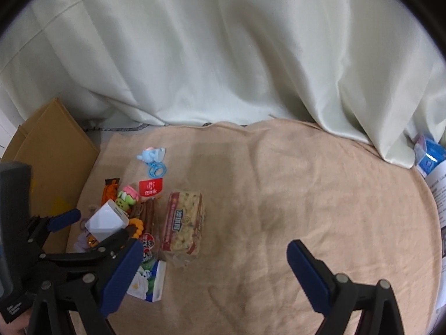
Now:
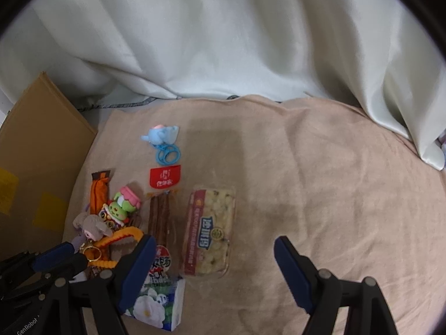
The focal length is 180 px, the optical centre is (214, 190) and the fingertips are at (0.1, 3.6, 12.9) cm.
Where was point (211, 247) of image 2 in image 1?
[181, 230]
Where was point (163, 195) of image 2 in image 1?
[150, 200]
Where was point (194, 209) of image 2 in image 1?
[171, 204]
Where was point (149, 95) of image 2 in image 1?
[142, 122]
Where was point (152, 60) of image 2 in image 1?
[144, 94]
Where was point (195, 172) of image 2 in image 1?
[177, 182]
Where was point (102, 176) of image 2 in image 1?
[113, 182]
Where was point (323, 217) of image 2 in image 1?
[276, 213]
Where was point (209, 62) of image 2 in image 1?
[189, 94]
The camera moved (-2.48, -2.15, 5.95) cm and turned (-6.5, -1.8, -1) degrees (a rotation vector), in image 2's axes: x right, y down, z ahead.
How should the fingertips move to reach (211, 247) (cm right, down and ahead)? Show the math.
Match in image 1: (181, 230)
Lens distortion: small
With the camera's turn undone = (181, 230) rotated by (6.5, 1.8, 1) degrees = (187, 208)
Disparity in y = 208 - 247 = -39 px
Pixels from centre = 208 - 190 = 18 px
Depth = (focal length * move down - pixels from centre * move ahead) / disparity = (180 * (-2.15) - 18 * 5.95) / (-39) = (-387 - 107.1) / (-39) = -494.1 / (-39) = 12.7 cm
Right of the camera = (x - centre x) * depth / focal length = (211 - 214) * 12.7 / 180 = -0.2 cm
Down from the camera = (y - centre y) * depth / focal length = (247 - 190) * 12.7 / 180 = 4.0 cm
Offset = (right, down, depth) - fingertips = (-0.2, 4.0, 12.7) - (0.1, 3.6, 12.9) = (-0.3, 0.4, -0.2) cm
Between the fingers? yes
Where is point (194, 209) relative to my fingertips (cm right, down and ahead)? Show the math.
Match in image 1: (171, 204)
Lens distortion: small
With the camera's turn undone = (171, 204) rotated by (6.5, 1.8, 1) degrees = (177, 183)
Disparity in y = 183 - 209 = -26 px
Pixels from centre = 183 - 190 = -7 px
Depth = (focal length * move down - pixels from centre * move ahead) / disparity = (180 * (-2.15) - (-7) * 5.95) / (-26) = (-387 - (-41.65)) / (-26) = -345.35 / (-26) = 13.3 cm
Right of the camera = (x - centre x) * depth / focal length = (194 - 214) * 13.3 / 180 = -1.5 cm
Down from the camera = (y - centre y) * depth / focal length = (209 - 190) * 13.3 / 180 = 1.4 cm
Offset = (right, down, depth) - fingertips = (-1.5, 1.4, 13.3) - (0.1, 3.6, 12.9) = (-1.6, -2.2, 0.4) cm
Between the fingers? no
